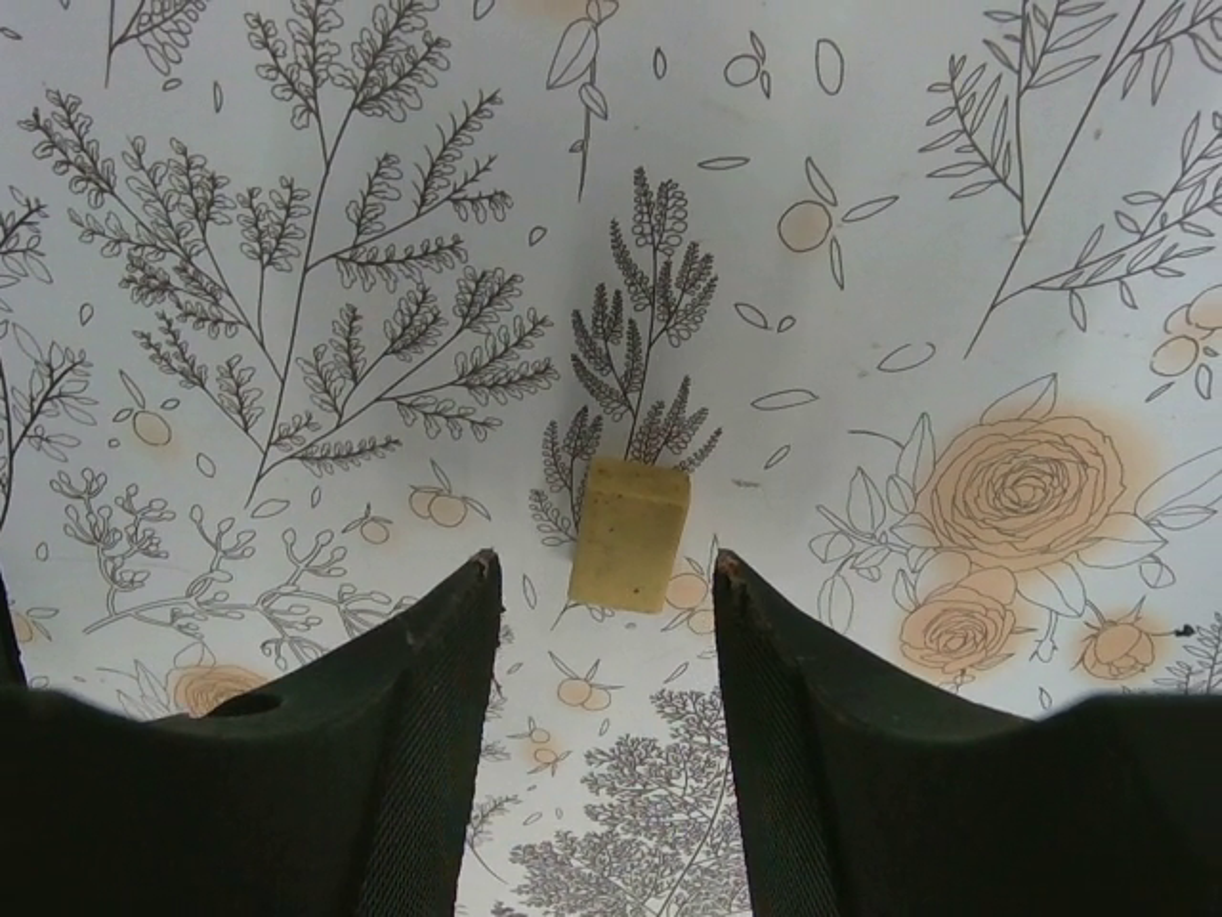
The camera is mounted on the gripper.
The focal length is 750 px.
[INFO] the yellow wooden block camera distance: 6.1 inches
